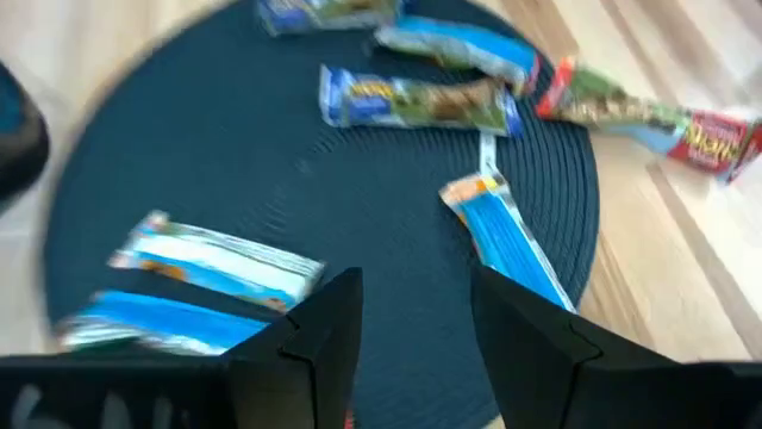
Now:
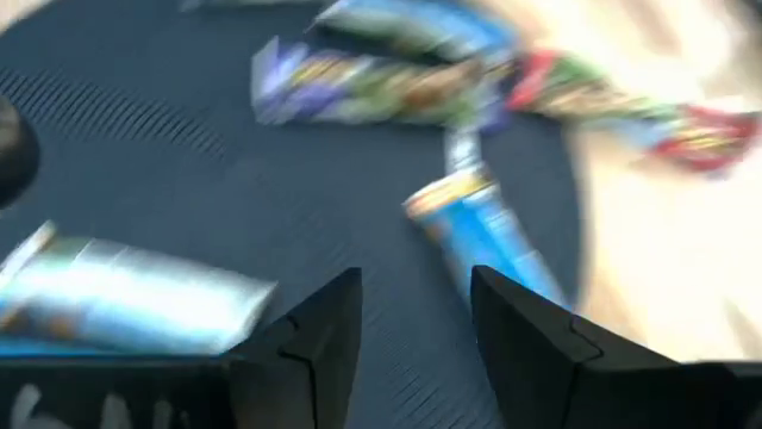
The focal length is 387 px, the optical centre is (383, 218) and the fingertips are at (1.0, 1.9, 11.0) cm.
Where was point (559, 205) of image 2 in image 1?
[577, 199]
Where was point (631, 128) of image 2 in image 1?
[649, 133]
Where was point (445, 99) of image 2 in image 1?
[478, 108]
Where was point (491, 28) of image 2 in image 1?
[521, 46]
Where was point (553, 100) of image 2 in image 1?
[576, 108]
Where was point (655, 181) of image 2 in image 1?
[669, 182]
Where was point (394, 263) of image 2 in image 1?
[429, 242]
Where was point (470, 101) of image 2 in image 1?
[497, 111]
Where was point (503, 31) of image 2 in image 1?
[531, 49]
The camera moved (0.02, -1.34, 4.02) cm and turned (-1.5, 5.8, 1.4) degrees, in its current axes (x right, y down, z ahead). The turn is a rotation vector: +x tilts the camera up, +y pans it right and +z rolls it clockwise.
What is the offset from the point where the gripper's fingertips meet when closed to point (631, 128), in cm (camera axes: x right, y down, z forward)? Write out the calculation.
Match in image 1: (649, 133)
Lens distortion: small
Without the rotation = (649, 133) rotated by (1.5, -5.8, -1.4) degrees = (594, 122)
Shift in x = 594 - 631 = -37 px
Pixels from centre = 594 - 383 = 211 px
Depth = (focal length * move right - pixels from centre * move ahead) / shift = (387 * 0.02 - 211 * 4.02) / (-37) = (7.74 - 848.22) / (-37) = -840.48 / (-37) = 22.7 cm
Right of the camera ≈ 14.7 cm
Down from the camera ≈ -5.4 cm
Offset = (right, down, depth) - fingertips = (14.7, -5.4, 22.7) - (1.0, 1.9, 11.0) = (13.7, -7.3, 11.7) cm
Is that point where the fingertips would close? no
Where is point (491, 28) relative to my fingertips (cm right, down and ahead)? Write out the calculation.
Match in image 1: (521, 46)
Lens distortion: small, but the point shifts too little to triangulate reliably
Depth ≈ 23.2 cm
Right of the camera = (x - centre x) * depth / focal length = (491 - 383) * 23.2 / 387 = 6.5 cm
Down from the camera = (y - centre y) * depth / focal length = (28 - 218) * 23.2 / 387 = -11.4 cm
Offset = (right, down, depth) - fingertips = (6.5, -11.4, 23.2) - (1.0, 1.9, 11.0) = (5.5, -13.3, 12.2) cm
Is that point where the fingertips would close? no
